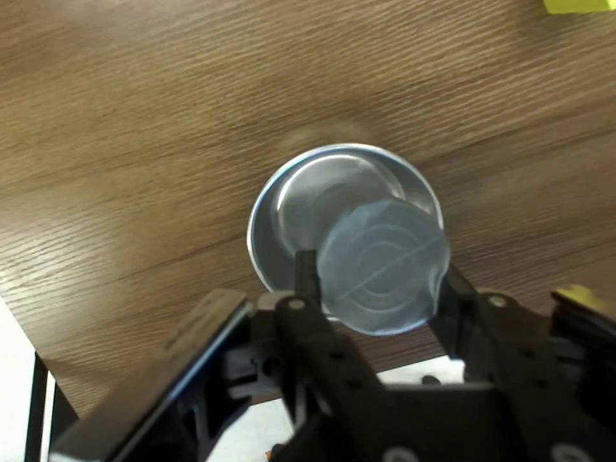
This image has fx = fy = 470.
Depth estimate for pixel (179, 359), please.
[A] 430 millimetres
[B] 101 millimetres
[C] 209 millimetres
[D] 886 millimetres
[B]
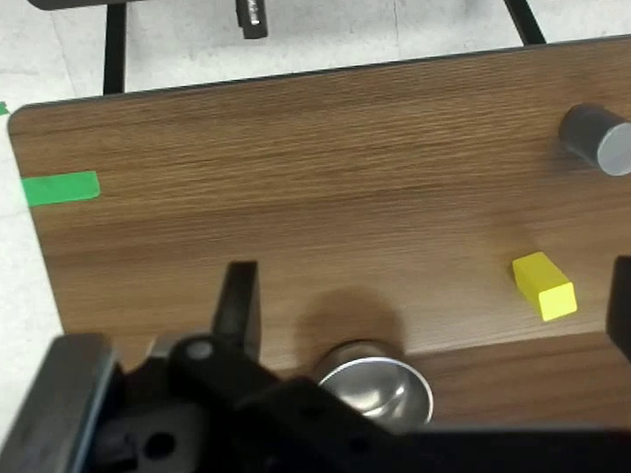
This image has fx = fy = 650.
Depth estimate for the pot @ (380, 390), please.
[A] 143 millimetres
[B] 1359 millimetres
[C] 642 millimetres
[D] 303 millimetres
[C]
